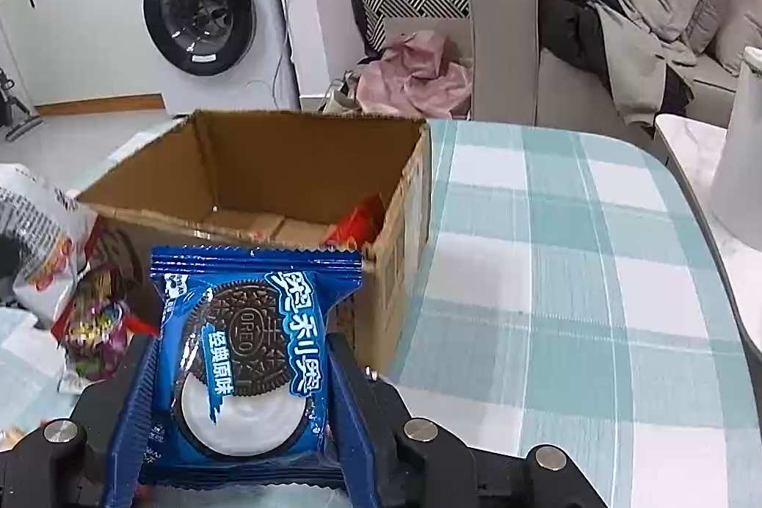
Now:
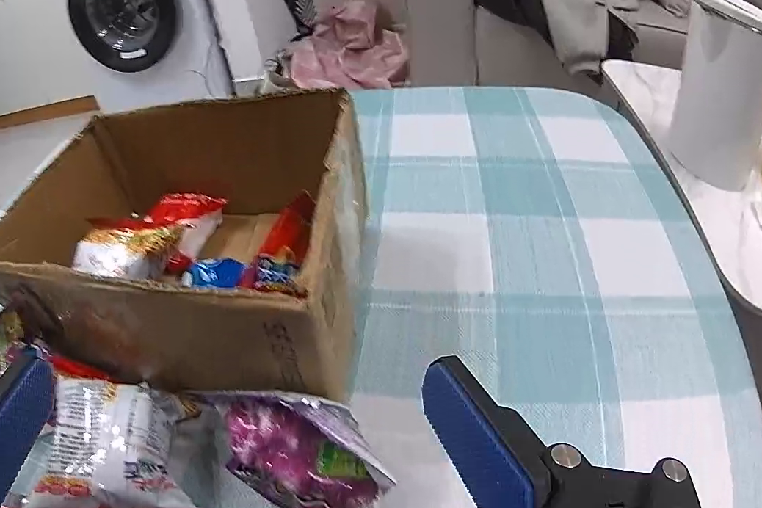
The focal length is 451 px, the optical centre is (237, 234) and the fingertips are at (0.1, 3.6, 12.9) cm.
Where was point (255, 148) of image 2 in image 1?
[336, 159]
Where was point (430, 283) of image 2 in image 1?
[475, 298]
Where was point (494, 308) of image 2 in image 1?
[530, 326]
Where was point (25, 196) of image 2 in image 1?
[118, 174]
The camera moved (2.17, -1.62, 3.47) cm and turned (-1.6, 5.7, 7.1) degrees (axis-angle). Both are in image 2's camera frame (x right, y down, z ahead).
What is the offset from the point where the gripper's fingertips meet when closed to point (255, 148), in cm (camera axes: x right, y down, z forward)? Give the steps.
Match in image 1: (336, 159)
Lens distortion: too large to triangulate
Depth by eye ≈ 35.9 cm
Right of the camera = (x − centre x) × depth ÷ focal length = (255 − 237) × 35.9 ÷ 451 = 1.4 cm
Down from the camera = (y − centre y) × depth ÷ focal length = (148 − 234) × 35.9 ÷ 451 = -6.8 cm
From the fingertips = (right, down, depth) − fingertips = (1.4, -6.8, 35.9) − (0.1, 3.6, 12.9) = (1.3, -10.4, 23.0) cm
Between the fingers? no
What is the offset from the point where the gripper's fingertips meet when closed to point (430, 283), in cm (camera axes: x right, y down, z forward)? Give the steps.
Match in image 1: (475, 298)
Lens distortion: large, but it mostly cancels out here
With the camera's turn undone = (475, 298) rotated by (1.6, -5.7, -7.1) degrees = (425, 257)
Disparity in y = 257 − 283 = -26 px
Pixels from centre = 257 − 234 = 23 px
Depth = (focal length × move down − pixels from centre × move ahead) ÷ disparity = (451 × (-1.62) − 23 × 3.47) ÷ (-26) = (-730.62 − 79.81) ÷ (-26) = -810.43 ÷ (-26) = 31.2 cm
Right of the camera ≈ 14.3 cm
Down from the camera ≈ 3.7 cm
From the fingertips = (right, down, depth) − fingertips = (14.3, 3.7, 31.2) − (0.1, 3.6, 12.9) = (14.2, 0.1, 18.3) cm
Between the fingers? no
